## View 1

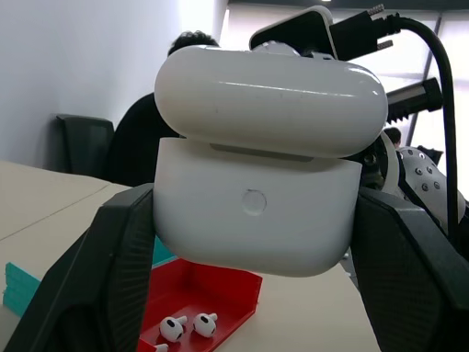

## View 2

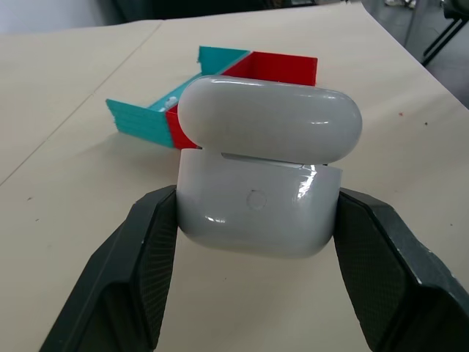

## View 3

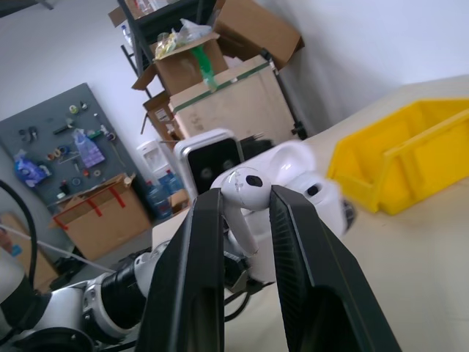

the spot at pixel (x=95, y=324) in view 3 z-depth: 26.3 centimetres.
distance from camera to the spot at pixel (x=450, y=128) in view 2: 26.9 centimetres.
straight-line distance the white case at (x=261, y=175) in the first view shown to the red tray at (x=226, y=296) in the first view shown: 29.5 centimetres.
